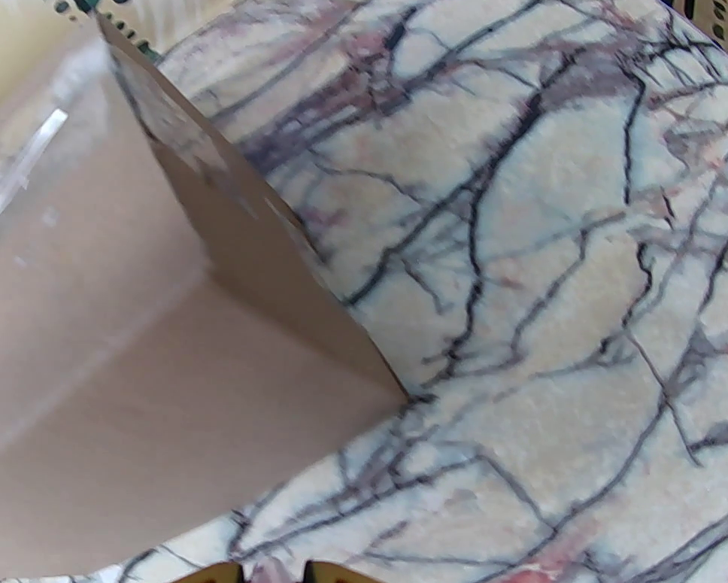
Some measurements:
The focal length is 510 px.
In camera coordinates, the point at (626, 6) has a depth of 0.26 metres.
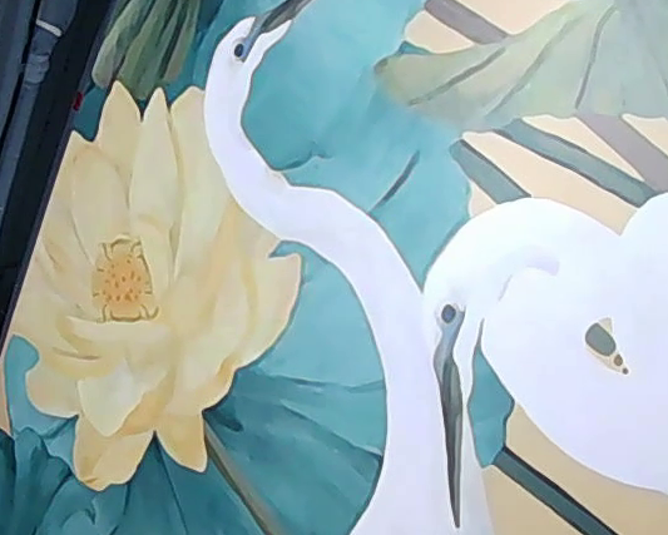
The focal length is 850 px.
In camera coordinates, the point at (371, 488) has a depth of 0.58 metres.
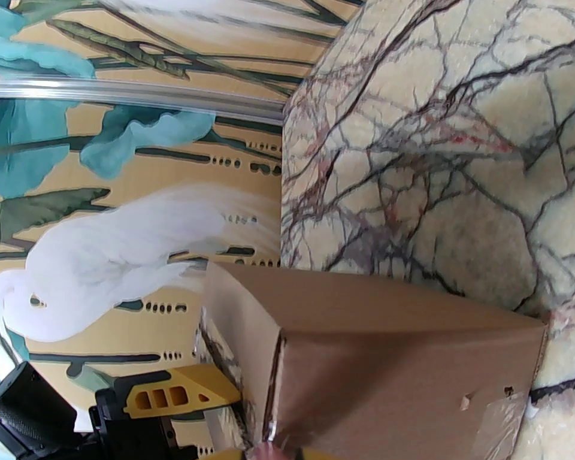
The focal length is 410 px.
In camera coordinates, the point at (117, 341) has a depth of 0.64 metres.
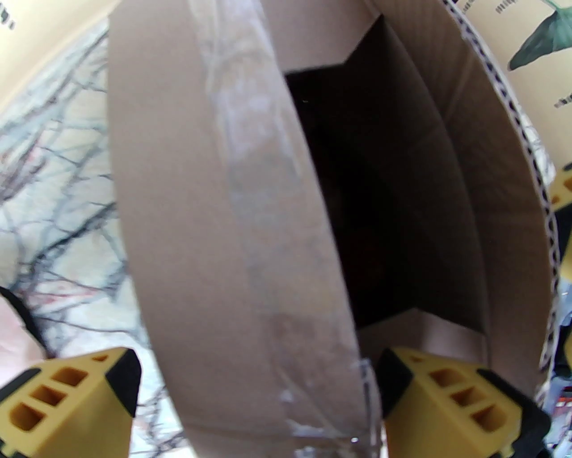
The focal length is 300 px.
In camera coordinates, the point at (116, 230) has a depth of 0.25 metres.
